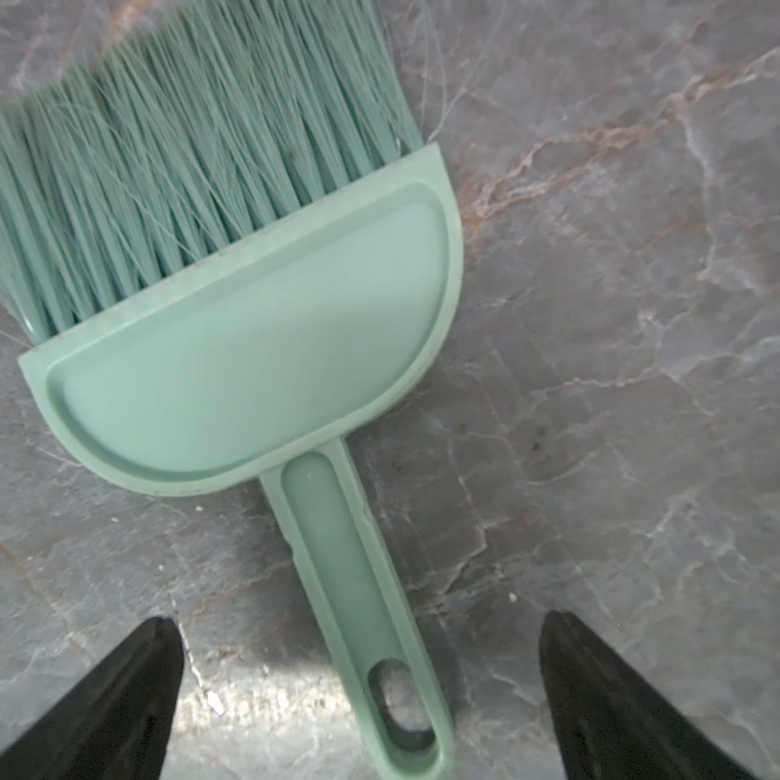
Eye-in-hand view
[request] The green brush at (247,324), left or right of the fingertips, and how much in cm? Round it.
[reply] Left 3 cm.
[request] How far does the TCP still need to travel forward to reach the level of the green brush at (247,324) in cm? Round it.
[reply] About 5 cm.
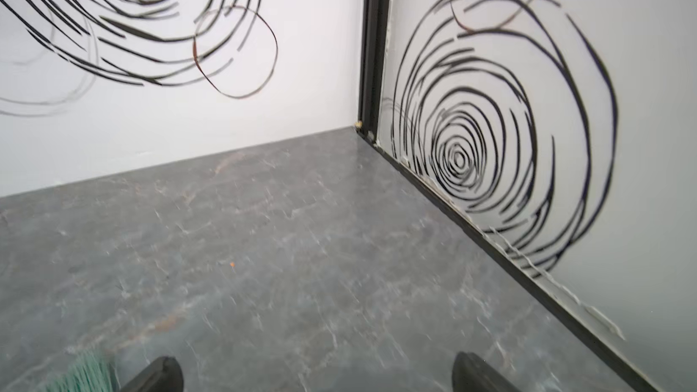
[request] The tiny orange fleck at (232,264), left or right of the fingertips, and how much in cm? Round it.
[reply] Left 8 cm.
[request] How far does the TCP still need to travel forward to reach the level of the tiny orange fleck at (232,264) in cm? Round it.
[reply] About 16 cm.
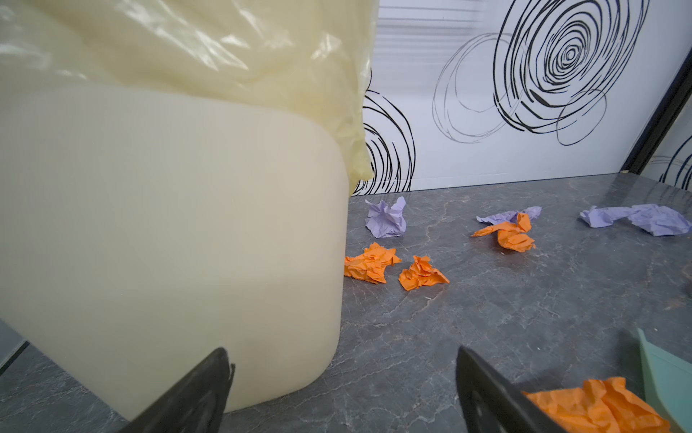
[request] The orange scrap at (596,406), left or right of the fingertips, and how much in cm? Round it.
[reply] Right 18 cm.
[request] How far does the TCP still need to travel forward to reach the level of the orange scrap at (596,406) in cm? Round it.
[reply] About 3 cm.
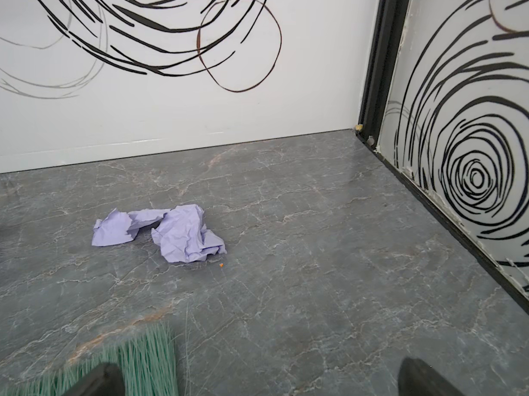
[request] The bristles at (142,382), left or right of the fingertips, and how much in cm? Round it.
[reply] Left 8 cm.
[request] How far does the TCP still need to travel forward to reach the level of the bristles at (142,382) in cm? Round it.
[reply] About 6 cm.
